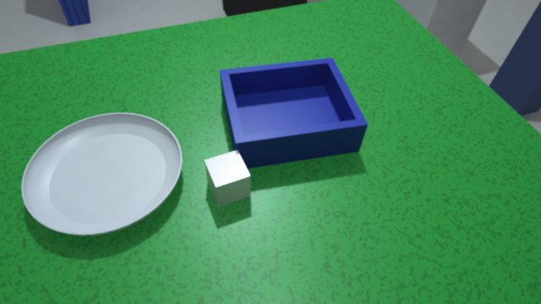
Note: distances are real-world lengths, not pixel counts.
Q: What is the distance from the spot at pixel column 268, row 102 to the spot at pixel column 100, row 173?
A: About 185 millimetres.
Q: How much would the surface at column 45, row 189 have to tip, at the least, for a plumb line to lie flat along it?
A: About 69 deg.
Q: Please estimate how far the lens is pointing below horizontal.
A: About 50 deg.
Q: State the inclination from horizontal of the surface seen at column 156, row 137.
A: About 28 deg.
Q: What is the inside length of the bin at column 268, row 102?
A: About 109 millimetres.
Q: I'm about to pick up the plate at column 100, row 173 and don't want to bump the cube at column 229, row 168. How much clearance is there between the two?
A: About 22 millimetres.
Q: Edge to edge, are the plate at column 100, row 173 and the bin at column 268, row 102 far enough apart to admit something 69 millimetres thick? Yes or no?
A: No.
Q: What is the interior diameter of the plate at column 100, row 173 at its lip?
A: About 135 millimetres.
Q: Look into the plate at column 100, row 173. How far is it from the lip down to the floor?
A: About 13 millimetres.
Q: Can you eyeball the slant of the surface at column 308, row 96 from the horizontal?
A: About 0 deg.
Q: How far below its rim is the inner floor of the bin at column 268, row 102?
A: About 31 millimetres.
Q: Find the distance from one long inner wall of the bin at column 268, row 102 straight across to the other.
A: About 88 millimetres.
